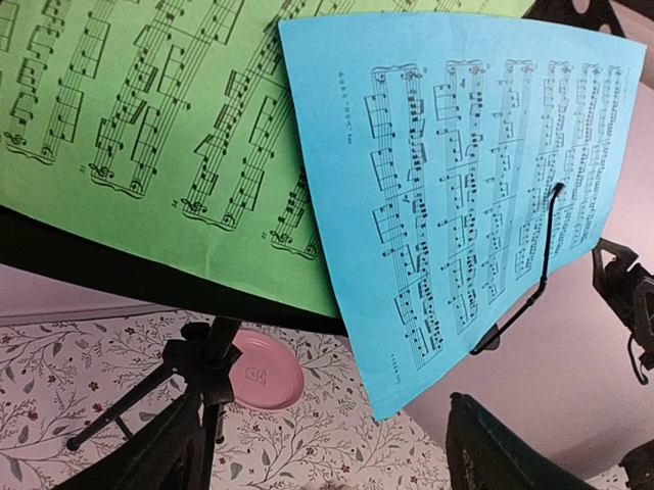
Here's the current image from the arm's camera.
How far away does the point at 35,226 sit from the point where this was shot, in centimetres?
The depth is 10.5 cm.
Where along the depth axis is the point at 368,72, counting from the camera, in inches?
Around 5.1 in.
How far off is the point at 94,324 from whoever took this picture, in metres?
0.527 m.
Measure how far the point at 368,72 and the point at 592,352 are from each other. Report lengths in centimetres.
It's about 73.8 cm.
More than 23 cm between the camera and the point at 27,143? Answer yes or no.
No
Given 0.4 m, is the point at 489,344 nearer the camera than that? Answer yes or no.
Yes
